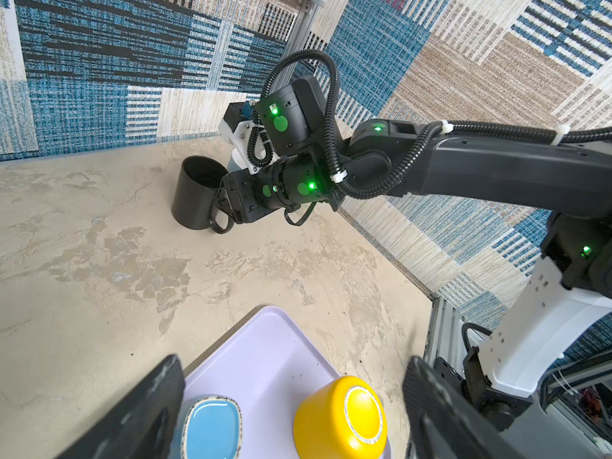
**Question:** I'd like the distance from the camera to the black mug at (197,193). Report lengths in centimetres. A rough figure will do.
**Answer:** About 41 cm

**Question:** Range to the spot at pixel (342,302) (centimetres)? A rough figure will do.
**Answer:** About 53 cm

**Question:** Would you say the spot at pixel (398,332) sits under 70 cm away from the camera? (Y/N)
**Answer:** Y

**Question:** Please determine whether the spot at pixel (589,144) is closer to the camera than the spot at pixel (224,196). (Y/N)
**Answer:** Y

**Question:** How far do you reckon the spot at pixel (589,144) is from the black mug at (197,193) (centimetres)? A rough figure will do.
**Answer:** About 46 cm

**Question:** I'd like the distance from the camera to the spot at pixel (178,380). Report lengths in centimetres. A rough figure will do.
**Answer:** About 9 cm

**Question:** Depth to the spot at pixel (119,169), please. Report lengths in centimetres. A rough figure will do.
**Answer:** About 46 cm

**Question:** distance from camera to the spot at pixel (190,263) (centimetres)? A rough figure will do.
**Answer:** About 42 cm

